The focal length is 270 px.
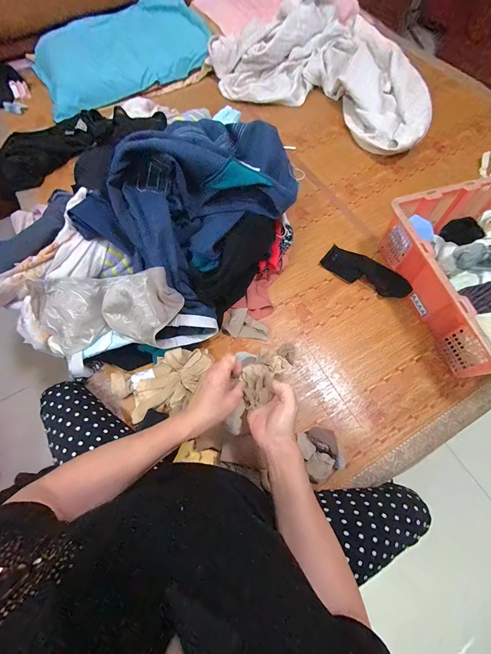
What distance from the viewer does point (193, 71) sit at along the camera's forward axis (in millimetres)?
1101

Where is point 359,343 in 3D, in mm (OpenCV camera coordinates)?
(292, 43, 701)

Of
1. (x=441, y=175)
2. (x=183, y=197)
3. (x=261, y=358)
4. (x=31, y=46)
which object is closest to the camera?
(x=261, y=358)

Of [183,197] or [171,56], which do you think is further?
[171,56]

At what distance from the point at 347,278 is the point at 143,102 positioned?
80.0cm

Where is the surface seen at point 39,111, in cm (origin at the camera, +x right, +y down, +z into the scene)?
(-84.1, -88.2, 111.8)

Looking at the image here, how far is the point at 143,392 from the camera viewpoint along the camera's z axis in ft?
2.02

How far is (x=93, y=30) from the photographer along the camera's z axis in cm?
107.6

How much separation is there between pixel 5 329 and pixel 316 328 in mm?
1628

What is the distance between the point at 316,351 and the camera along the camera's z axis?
694mm

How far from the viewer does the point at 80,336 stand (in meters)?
0.59

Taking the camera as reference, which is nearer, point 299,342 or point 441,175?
point 299,342

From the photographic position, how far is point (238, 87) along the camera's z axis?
1053 mm

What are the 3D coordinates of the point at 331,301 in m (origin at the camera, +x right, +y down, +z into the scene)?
(0.234, -0.070, 0.745)

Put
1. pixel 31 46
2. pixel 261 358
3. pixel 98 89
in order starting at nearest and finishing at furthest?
1. pixel 261 358
2. pixel 98 89
3. pixel 31 46

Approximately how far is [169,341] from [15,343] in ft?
4.04

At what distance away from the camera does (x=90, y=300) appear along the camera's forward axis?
58.4 centimetres

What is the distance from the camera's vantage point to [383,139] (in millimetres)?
940

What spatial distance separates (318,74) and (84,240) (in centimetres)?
111.4

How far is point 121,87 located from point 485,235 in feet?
4.44

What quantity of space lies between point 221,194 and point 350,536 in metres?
0.71

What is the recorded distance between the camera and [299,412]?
2.108 feet

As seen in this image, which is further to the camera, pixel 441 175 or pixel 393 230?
pixel 441 175
